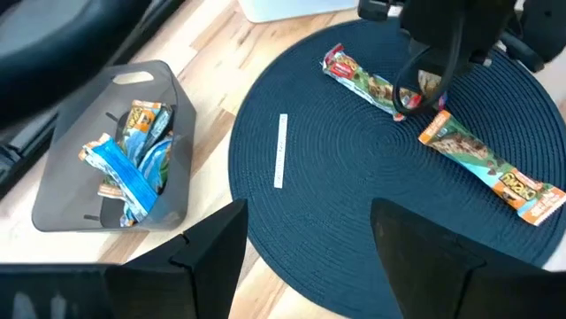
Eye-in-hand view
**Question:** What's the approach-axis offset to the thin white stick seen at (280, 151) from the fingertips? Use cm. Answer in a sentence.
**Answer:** In the pointing direction, the distance still to close between the jaws and the thin white stick seen at (280, 151) is 24.4 cm.

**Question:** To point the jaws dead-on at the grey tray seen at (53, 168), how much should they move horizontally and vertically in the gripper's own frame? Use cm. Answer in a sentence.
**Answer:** Aligning the claw with the grey tray seen at (53, 168) in the gripper's own frame takes 27.0 cm to the left and 5.9 cm down.

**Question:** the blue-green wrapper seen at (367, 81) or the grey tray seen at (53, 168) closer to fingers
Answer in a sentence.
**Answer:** Of the blue-green wrapper seen at (367, 81) and the grey tray seen at (53, 168), the one the claw is nearest to is the blue-green wrapper.

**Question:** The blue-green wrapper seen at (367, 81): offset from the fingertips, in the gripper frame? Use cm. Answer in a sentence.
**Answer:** Using the gripper's own axes, the move from the fingertips to the blue-green wrapper seen at (367, 81) is 9.0 cm to the right, 2.8 cm up and 26.8 cm forward.

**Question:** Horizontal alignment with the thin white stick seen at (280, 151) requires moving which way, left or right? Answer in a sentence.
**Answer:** Relative to the end effector, the thin white stick seen at (280, 151) falls on the left.

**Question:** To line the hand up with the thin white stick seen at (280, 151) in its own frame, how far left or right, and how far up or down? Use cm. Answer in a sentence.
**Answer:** To center the thin white stick seen at (280, 151) on the tool axis, the gripper moves 1.6 cm to the left and 5.5 cm down.

